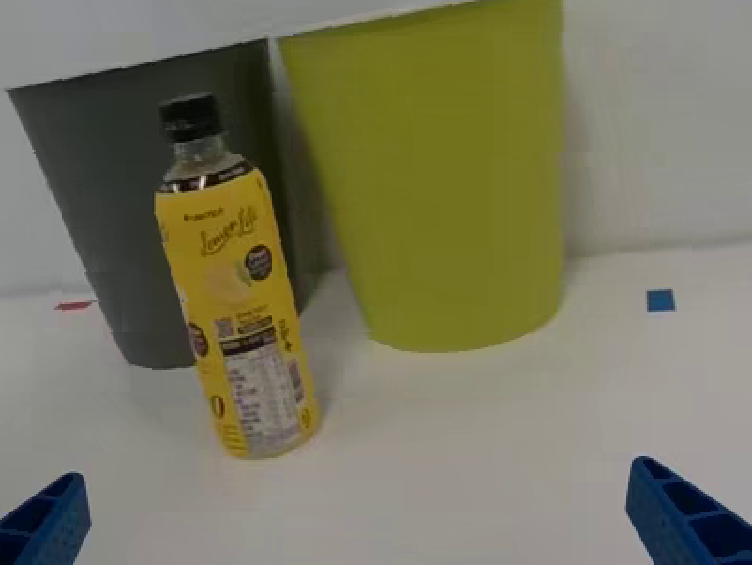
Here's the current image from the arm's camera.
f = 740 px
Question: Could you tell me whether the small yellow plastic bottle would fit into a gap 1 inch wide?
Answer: no

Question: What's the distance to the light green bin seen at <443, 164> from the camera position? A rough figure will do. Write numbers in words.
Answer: eighteen inches

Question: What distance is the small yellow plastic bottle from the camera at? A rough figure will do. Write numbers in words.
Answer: sixteen inches

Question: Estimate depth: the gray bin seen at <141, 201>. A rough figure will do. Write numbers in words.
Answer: twenty inches

